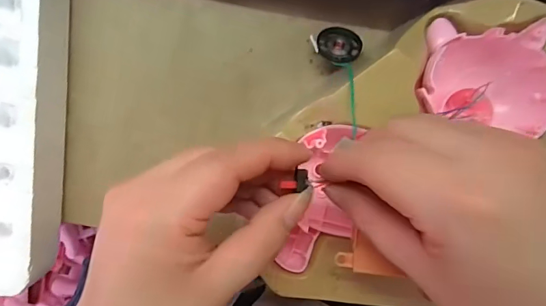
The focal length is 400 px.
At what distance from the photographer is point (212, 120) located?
0.253 metres

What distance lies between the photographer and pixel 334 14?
0.261 meters

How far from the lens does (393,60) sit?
0.210 m

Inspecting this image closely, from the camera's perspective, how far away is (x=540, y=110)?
0.727 feet

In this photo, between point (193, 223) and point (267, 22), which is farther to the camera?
point (267, 22)

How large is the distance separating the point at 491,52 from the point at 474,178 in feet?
0.441

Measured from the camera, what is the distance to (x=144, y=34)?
24.2cm

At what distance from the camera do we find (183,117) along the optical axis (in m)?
0.250

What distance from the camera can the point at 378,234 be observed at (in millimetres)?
158

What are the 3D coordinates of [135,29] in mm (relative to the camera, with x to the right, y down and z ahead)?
(-83, -75, 241)

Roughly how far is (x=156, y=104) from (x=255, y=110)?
6.2 centimetres

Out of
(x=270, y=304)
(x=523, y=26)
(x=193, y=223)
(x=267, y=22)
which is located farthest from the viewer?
(x=270, y=304)

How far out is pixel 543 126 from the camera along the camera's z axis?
0.712 ft

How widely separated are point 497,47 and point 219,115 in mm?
164

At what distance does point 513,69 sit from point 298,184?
0.484ft

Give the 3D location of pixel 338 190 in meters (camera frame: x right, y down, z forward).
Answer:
(0.028, 0.017, 0.174)

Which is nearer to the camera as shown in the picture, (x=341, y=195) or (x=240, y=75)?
(x=341, y=195)

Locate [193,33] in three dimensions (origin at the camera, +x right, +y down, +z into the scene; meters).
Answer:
(-0.050, -0.075, 0.249)

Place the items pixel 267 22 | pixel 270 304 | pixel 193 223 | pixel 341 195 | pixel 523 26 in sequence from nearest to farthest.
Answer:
1. pixel 193 223
2. pixel 341 195
3. pixel 523 26
4. pixel 267 22
5. pixel 270 304

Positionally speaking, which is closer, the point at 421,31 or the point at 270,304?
the point at 421,31

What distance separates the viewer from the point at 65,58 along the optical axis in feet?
0.773

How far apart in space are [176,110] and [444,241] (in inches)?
7.00

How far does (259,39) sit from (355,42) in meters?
0.060
